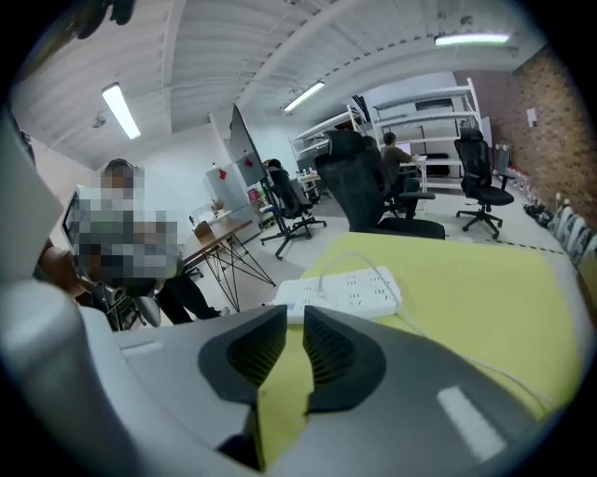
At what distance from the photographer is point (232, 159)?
2.580 meters

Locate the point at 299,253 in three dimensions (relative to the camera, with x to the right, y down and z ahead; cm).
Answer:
(2.8, 22.2, 177.9)

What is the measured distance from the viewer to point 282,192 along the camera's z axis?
1.859 metres

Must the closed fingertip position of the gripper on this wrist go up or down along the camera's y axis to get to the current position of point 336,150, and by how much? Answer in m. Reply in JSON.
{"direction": "up", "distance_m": 0.497}

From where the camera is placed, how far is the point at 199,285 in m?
1.844

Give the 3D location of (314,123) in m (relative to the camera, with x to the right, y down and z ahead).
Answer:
(0.584, -3.864, 3.992)

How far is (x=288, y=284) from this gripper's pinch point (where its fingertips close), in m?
0.184

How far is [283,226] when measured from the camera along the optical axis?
1985 mm

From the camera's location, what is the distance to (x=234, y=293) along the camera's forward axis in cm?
146.8

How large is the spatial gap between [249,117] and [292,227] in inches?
117.51

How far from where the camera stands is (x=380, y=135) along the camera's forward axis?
8.200ft

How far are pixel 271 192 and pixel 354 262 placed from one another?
5.430 ft

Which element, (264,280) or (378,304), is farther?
(264,280)

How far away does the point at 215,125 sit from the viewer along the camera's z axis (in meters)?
2.244

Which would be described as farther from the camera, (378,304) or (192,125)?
(192,125)

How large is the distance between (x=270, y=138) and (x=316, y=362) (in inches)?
164.55

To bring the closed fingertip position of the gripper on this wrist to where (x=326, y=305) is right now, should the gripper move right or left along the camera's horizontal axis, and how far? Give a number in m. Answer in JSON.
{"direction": "right", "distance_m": 0.054}

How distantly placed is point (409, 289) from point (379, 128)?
3.741m

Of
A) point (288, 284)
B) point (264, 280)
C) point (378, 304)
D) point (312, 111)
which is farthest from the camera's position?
point (312, 111)

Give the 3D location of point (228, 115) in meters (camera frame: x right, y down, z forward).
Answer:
(-1.545, -2.684, 2.342)

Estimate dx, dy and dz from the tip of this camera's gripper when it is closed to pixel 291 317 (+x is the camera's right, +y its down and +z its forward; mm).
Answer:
(-3, 81, 107)

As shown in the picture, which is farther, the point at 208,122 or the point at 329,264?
the point at 208,122

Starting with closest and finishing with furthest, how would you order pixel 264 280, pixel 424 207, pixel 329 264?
1. pixel 329 264
2. pixel 264 280
3. pixel 424 207

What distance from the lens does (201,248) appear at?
879 mm

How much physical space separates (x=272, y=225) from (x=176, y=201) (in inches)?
81.44

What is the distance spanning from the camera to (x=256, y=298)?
1.314m

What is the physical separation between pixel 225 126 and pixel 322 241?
3151 mm
